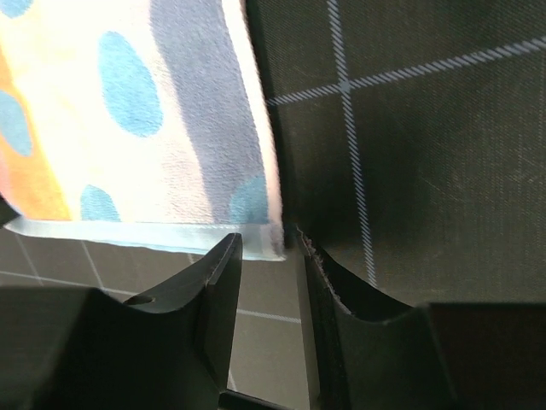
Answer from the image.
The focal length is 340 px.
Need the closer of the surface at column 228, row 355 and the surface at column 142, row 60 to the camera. The surface at column 228, row 355.
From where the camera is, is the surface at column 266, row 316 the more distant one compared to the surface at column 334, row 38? Yes.
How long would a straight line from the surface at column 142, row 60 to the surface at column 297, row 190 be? Approximately 89 millimeters.
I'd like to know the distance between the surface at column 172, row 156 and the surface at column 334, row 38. Approximately 90 millimeters.
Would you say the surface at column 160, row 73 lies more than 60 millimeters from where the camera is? Yes.
